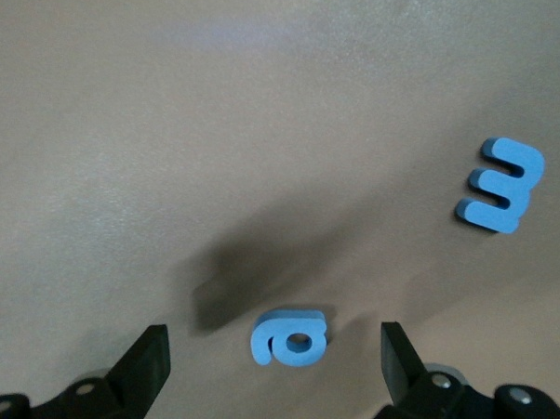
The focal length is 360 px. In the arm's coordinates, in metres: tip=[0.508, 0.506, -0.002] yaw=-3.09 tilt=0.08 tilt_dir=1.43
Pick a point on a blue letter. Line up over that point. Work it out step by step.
Blue letter: at (275, 326)
Spot straight below the gripper: (275, 328)
Offset right in the picture ≈ 0.000 m
Offset up in the picture ≈ 0.007 m
Picture right, in the arm's axes = (cos(yaw), sin(yaw)) = (cos(-3.09), sin(-3.09)) = (-0.999, -0.052)
Picture up, in the arm's axes = (-sin(yaw), cos(yaw)) = (0.052, -0.999)
Move = offset right × picture right + offset up × picture up = 0.000 × (-0.999, -0.052) + 0.007 × (0.052, -0.999) = (0.000, -0.007) m
Target = tip + move = (0.508, 0.506) + (0.000, -0.007) = (0.508, 0.499) m
Distance to move = √(0.000² + (-0.007)²) = 0.007 m
Lined up to begin with (within 0.02 m)? 0.007 < 0.02, so yes
